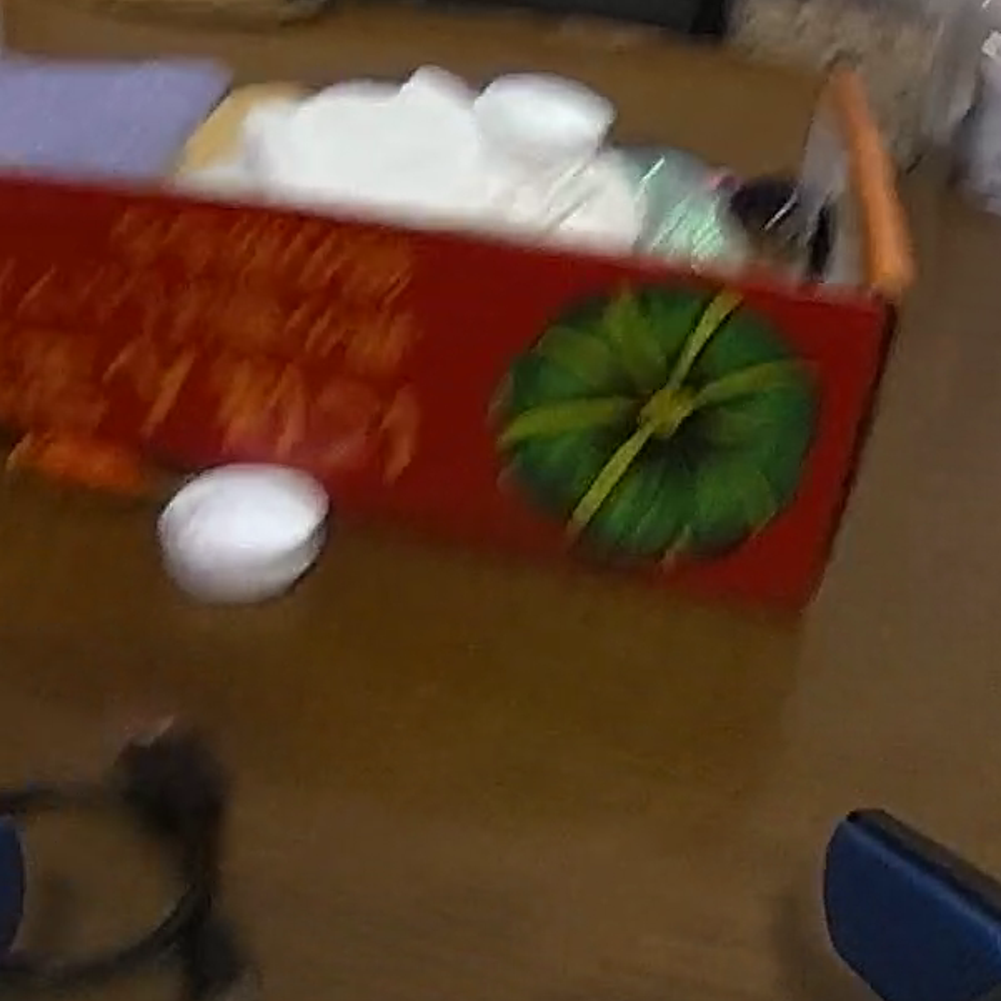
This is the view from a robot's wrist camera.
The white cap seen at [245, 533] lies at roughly 9.3 inches from the camera.
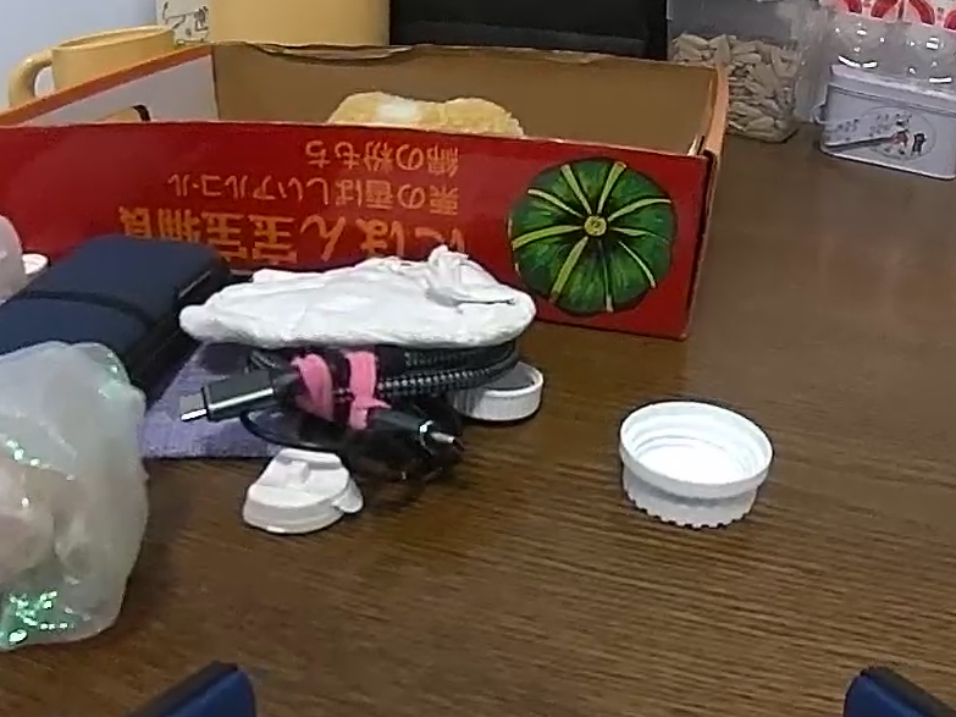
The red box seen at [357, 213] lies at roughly 12.7 inches from the camera.
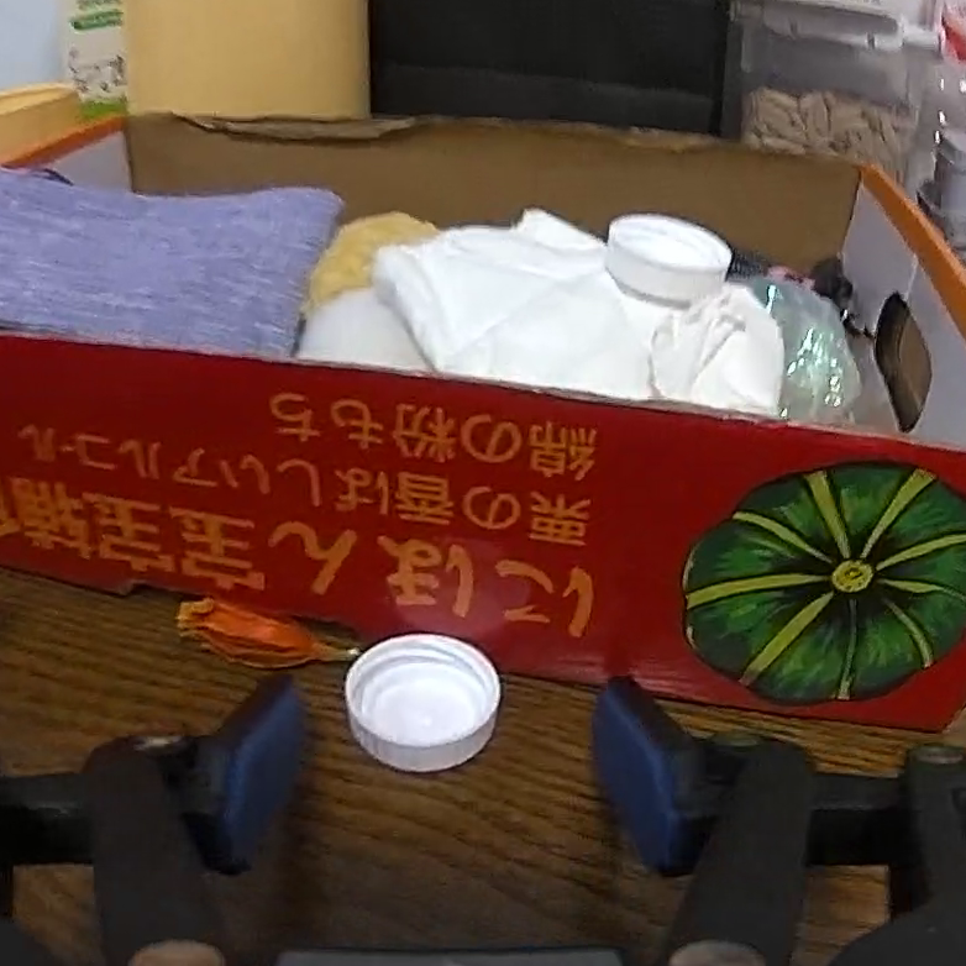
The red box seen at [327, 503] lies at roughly 6.8 inches from the camera.
